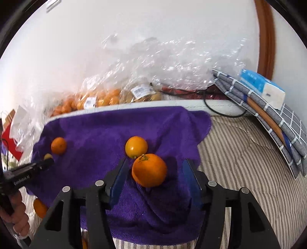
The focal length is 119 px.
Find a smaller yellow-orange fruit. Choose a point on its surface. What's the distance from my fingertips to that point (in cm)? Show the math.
Where the fingertips would meet: pixel (156, 163), depth: about 12.9 cm
Smaller yellow-orange fruit: pixel (136, 146), depth: about 16.3 cm
Forward = object depth - fingertip depth = 16.3 - 12.9 = 3.4 cm
Right of the fingertips: about -2.8 cm
Down from the fingertips: about -1.3 cm
Distance = sqrt(forward^2 + right^2 + down^2) = sqrt(3.4^2 + (-2.8)^2 + (-1.3)^2) = 4.6 cm
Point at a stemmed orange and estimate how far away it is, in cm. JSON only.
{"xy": [150, 170], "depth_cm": 12.5}
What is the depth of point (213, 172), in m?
0.151
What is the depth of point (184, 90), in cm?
26.0
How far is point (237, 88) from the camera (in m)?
0.190
